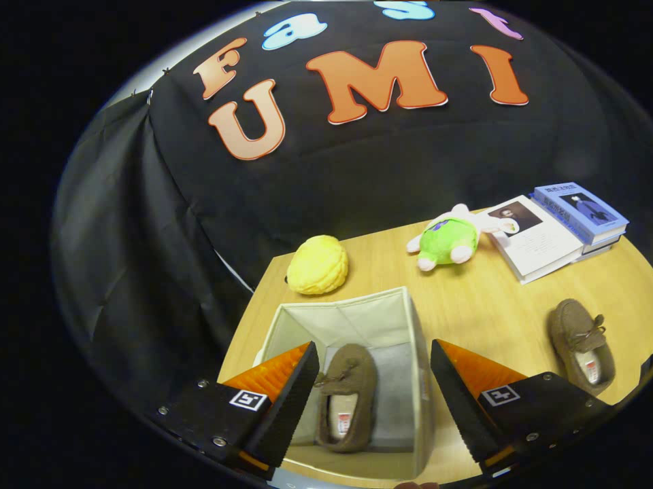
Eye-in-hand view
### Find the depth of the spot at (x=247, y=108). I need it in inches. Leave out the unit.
22.8

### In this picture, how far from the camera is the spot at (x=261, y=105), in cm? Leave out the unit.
56.8

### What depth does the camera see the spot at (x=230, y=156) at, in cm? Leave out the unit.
70.6

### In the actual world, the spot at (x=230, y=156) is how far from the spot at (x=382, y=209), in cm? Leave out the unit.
59.7

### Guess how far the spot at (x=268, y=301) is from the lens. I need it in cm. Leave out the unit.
60.6

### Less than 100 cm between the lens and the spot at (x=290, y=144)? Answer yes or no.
yes

